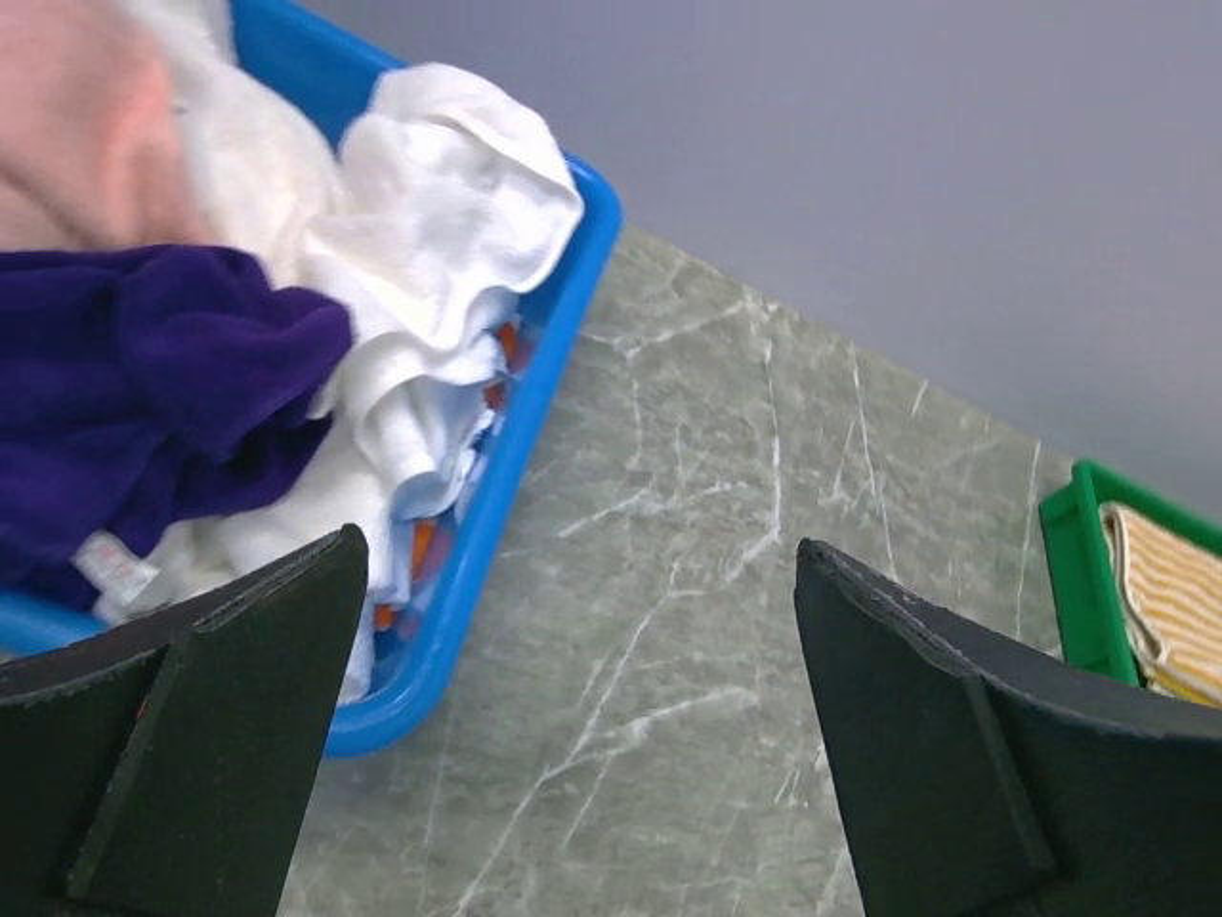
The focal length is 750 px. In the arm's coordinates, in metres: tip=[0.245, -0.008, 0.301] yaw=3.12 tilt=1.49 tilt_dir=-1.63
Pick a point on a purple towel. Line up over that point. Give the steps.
Purple towel: at (134, 371)
Spot straight below the gripper: (352, 799)
Gap right in the image ~ -0.122 m
Gap up in the image ~ 0.105 m
Image right, in the arm's axes = (cos(yaw), sin(yaw)) = (cos(3.12), sin(3.12)) = (-1.000, 0.022)
Image up, in the arm's axes = (-sin(yaw), cos(yaw)) = (-0.022, -1.000)
Move = gap right * image right + gap up * image up = -0.122 * (-1.000, 0.022) + 0.105 * (-0.022, -1.000) = (0.120, -0.108) m
Target = tip + move = (0.245, -0.008) + (0.120, -0.108) = (0.365, -0.116) m
Length of the move = sqrt(0.120**2 + (-0.108)**2) = 0.161 m
Lined up to begin with (within 0.02 m)? 0.161 >= 0.02, so no
